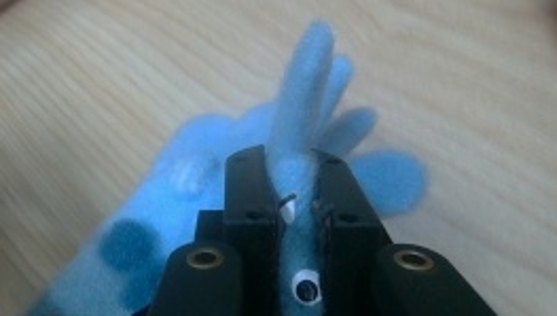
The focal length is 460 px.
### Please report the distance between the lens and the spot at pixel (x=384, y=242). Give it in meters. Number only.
0.077

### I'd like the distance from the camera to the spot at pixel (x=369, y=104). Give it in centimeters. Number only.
18.0

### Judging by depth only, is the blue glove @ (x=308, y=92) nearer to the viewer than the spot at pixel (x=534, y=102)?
Yep

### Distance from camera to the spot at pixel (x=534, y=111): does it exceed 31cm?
Nope

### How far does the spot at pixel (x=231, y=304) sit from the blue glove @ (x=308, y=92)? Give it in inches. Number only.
2.1

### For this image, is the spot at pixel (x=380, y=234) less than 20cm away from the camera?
Yep

